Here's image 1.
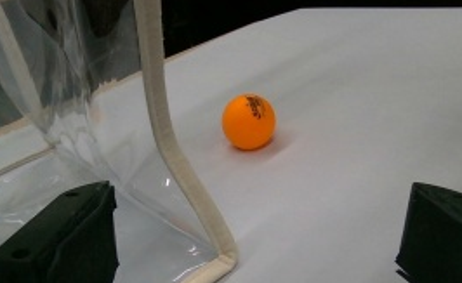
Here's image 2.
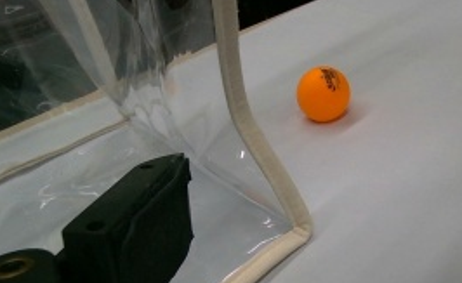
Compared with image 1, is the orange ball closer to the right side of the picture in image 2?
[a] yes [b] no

[a]

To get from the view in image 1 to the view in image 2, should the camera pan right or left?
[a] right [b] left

[b]

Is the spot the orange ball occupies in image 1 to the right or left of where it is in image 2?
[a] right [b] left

[b]

